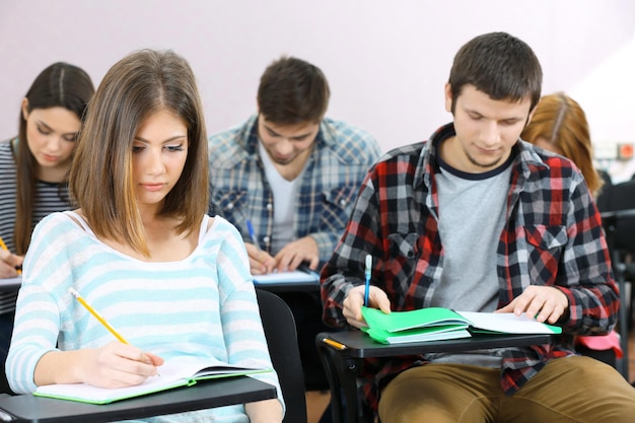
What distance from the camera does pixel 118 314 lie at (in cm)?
155

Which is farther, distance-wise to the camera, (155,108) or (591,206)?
(591,206)

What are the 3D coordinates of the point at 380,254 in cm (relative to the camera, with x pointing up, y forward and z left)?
(-11, 218, -16)

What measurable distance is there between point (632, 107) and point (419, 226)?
11.2 ft

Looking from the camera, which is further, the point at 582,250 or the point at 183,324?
the point at 582,250

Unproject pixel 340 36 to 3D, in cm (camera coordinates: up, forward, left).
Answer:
(87, 427, -11)

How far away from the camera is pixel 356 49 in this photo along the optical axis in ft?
14.1

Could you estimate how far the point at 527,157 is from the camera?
7.02 feet

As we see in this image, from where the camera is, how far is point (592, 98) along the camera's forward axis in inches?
195

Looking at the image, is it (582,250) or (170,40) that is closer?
(582,250)

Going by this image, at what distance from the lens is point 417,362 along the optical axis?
2.04 metres

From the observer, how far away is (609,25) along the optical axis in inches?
189

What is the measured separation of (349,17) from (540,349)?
8.54 feet

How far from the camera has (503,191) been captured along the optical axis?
2.17m

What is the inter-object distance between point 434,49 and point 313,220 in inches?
63.6

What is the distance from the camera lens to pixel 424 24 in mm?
4367

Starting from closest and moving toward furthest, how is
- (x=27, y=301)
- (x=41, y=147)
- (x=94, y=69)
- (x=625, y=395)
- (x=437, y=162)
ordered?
(x=27, y=301), (x=625, y=395), (x=437, y=162), (x=41, y=147), (x=94, y=69)

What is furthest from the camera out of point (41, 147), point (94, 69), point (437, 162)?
point (94, 69)

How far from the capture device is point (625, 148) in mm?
5160

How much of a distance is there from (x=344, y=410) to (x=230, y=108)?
2523mm

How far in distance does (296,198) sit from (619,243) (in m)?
1.84

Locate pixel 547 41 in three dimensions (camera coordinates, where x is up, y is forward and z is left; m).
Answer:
(0.91, 4.59, -1.23)

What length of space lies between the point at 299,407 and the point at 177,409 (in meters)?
0.56
